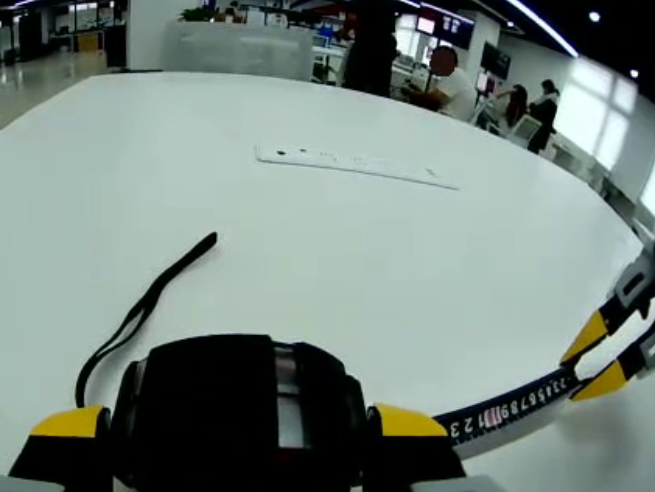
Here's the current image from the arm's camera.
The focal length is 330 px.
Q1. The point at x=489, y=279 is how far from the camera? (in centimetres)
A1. 29.6 cm.

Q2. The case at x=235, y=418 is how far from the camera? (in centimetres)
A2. 6.8 cm.

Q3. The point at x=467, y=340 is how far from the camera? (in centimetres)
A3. 22.5 cm.

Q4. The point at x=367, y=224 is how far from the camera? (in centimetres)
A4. 30.9 cm.

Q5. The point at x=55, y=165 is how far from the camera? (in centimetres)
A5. 26.5 cm.

